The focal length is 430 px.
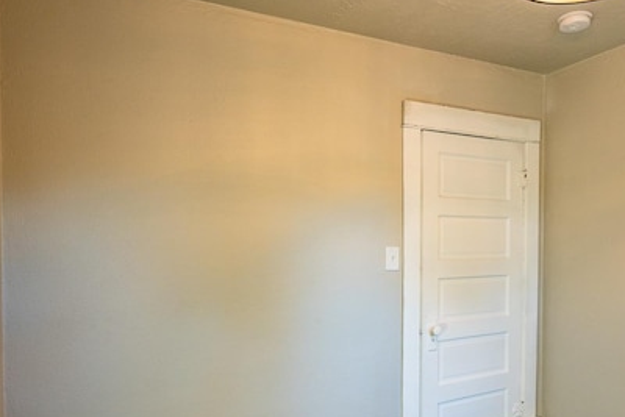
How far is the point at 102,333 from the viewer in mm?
1746

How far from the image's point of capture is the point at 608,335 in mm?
2132

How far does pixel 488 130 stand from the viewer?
7.93 ft

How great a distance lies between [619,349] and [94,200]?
8.51ft

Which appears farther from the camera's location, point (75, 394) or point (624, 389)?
point (624, 389)

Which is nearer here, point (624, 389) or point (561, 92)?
point (624, 389)

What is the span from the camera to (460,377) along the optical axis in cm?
229

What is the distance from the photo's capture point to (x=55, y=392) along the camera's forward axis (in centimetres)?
168

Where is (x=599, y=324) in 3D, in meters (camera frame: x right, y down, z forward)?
(1.58, 0.64, 2.18)

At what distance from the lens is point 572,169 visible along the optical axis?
94.6 inches

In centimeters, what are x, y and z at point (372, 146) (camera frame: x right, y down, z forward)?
(31, -31, 219)

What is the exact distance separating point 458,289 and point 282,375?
107 centimetres

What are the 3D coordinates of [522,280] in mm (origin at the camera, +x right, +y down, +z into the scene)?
(1282, 439, 2477)

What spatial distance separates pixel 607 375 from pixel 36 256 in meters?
2.74

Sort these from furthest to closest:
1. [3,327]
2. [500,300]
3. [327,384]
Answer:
1. [500,300]
2. [327,384]
3. [3,327]

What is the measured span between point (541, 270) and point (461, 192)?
771mm

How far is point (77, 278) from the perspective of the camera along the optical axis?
1.73 m

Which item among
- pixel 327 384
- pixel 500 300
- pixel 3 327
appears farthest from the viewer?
pixel 500 300

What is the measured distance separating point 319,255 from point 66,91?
1.21 metres

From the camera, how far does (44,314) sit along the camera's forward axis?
168 cm

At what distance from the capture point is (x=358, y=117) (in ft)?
7.13

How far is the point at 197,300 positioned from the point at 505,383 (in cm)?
184

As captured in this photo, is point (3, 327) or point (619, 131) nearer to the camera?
point (3, 327)
